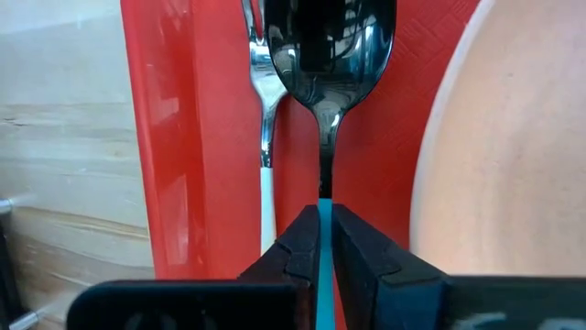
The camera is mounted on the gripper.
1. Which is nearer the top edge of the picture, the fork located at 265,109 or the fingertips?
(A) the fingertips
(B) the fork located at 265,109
B
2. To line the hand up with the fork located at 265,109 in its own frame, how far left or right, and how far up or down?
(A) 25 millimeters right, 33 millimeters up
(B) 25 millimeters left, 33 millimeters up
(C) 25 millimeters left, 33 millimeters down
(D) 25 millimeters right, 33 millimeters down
B
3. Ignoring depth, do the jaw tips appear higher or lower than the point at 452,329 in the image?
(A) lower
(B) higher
B
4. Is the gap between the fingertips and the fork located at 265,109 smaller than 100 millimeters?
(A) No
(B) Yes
B
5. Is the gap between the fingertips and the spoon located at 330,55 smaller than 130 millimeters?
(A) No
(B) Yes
B
